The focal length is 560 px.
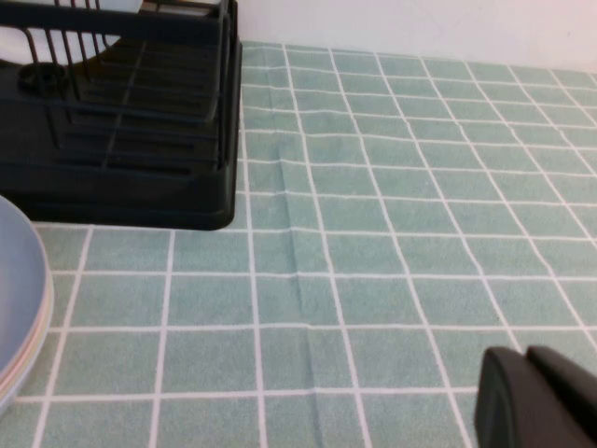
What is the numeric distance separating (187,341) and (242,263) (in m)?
0.068

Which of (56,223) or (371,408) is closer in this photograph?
(371,408)

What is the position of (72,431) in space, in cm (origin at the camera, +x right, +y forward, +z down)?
(-9.8, 25.5, 9.0)

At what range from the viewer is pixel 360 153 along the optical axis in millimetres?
469

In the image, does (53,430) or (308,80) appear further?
(308,80)

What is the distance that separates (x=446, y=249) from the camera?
0.390 meters

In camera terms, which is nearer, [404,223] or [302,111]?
[404,223]

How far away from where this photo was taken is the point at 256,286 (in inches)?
13.30

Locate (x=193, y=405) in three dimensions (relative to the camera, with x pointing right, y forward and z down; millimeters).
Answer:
(-47, 273, 84)

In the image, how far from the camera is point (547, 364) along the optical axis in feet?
0.336

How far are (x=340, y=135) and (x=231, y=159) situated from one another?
0.132 meters

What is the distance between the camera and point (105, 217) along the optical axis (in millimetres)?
358

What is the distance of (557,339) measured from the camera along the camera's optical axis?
13.38 inches

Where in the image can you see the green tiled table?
(392,233)

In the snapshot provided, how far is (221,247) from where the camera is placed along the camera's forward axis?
0.360 metres

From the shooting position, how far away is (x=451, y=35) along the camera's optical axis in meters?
0.618

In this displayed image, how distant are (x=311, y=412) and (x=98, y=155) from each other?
0.234m

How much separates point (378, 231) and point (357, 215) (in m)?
0.021
